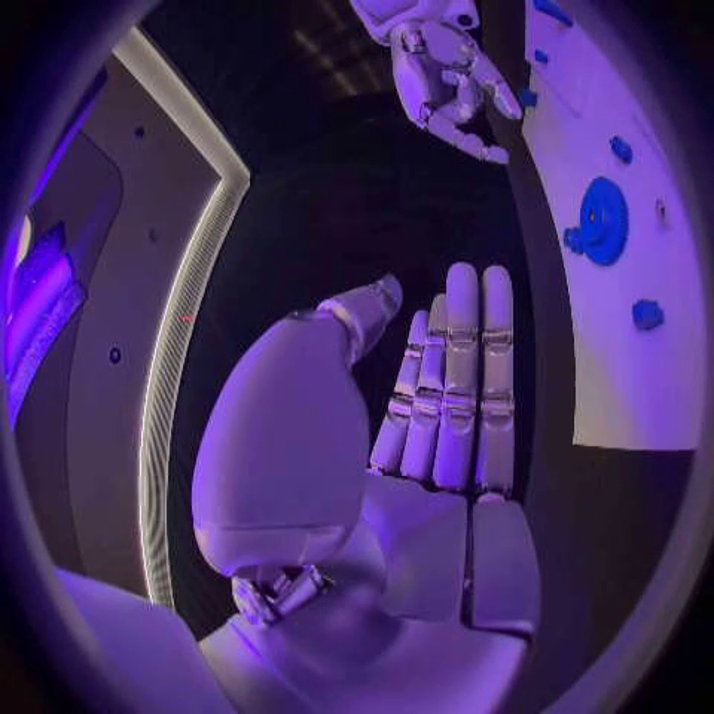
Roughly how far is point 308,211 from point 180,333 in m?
1.049

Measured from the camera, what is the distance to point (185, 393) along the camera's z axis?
1007 millimetres

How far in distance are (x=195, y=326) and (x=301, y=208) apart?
0.941 m

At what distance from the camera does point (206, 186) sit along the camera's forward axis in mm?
1089

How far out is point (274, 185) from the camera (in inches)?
46.03

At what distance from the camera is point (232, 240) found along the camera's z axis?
1181 mm

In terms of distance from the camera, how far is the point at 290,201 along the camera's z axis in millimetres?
1050

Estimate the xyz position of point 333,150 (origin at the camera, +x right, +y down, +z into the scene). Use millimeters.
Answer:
(-171, -1053, 1040)

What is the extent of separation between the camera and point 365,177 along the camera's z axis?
0.885 metres

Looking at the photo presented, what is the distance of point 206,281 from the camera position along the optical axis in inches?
45.55

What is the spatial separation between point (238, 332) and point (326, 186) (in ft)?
2.602

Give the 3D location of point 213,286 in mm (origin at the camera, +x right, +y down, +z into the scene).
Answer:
(-996, -380, 1130)

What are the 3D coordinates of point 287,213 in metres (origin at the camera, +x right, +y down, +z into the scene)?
(-0.424, -0.668, 1.029)

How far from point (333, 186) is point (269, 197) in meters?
0.534

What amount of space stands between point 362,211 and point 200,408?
1210mm

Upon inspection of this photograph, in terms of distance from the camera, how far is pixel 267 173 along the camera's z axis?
4.153 feet

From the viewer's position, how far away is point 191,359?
3.445 ft

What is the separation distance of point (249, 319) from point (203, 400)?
48.5 cm
